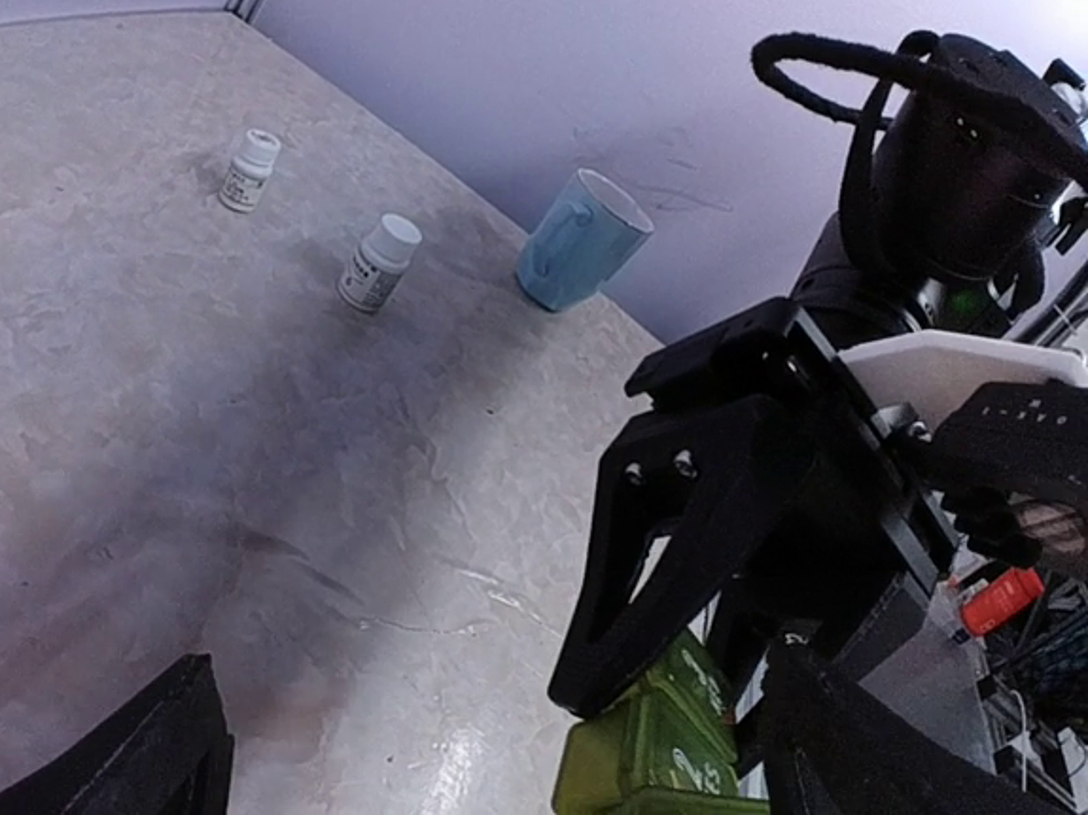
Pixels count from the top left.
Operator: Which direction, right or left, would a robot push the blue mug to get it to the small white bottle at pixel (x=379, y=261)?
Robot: left
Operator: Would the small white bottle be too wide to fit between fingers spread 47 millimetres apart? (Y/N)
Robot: N
